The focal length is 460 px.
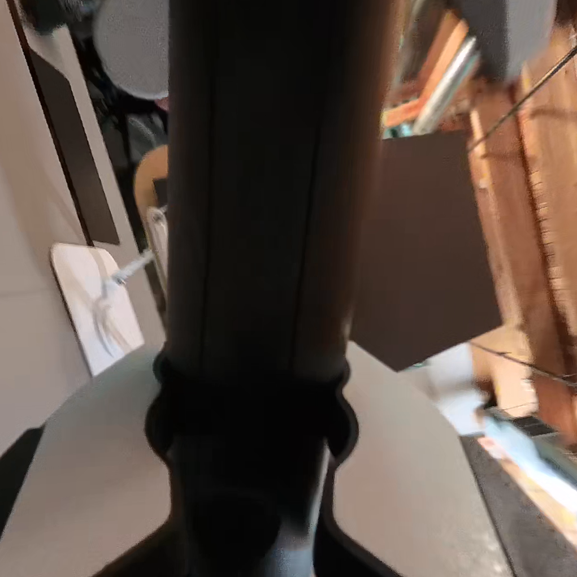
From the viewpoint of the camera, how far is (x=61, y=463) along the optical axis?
7.6cm

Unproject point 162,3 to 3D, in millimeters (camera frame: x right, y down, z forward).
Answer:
(-32, -65, 122)

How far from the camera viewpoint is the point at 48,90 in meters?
0.654

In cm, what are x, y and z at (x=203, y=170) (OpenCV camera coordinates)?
(-1.7, -2.0, 8.9)

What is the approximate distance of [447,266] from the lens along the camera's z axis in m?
0.662

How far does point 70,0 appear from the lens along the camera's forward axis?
0.685 metres

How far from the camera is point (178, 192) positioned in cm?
9.3

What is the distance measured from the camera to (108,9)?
12.0 cm

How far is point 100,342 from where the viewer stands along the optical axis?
1.803 feet

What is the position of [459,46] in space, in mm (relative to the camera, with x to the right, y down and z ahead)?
(1596, -2228, 5121)

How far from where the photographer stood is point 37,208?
52.2 centimetres

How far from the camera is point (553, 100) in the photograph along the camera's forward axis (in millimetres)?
4395
